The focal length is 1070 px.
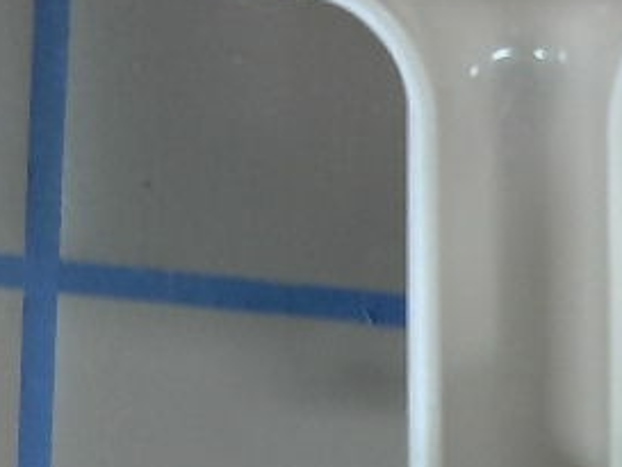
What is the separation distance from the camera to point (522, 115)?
5.88 inches

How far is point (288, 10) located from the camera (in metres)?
0.29

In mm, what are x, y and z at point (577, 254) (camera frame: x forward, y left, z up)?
(145, -37, -3)

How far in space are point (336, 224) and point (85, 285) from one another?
0.241ft

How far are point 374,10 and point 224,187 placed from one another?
158mm

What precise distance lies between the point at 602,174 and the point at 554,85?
1.5cm

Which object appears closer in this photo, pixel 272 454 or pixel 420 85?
pixel 420 85

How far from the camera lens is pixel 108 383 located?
313 mm

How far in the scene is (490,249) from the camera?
147 millimetres

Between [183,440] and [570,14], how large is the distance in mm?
199

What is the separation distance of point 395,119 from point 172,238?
0.07 metres

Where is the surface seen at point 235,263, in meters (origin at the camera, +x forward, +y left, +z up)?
(0.304, 0.021, -0.008)

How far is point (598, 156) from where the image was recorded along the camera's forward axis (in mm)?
146

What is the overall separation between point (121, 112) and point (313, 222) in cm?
6.1

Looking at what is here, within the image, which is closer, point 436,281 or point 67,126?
point 436,281

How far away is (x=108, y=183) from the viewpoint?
1.010 feet

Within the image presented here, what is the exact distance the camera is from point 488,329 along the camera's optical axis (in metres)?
0.15

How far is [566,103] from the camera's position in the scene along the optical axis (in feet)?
0.49

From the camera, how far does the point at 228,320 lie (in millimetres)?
306

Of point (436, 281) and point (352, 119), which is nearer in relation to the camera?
point (436, 281)

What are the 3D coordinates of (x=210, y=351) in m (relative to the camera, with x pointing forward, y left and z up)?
(0.307, 0.028, -0.034)
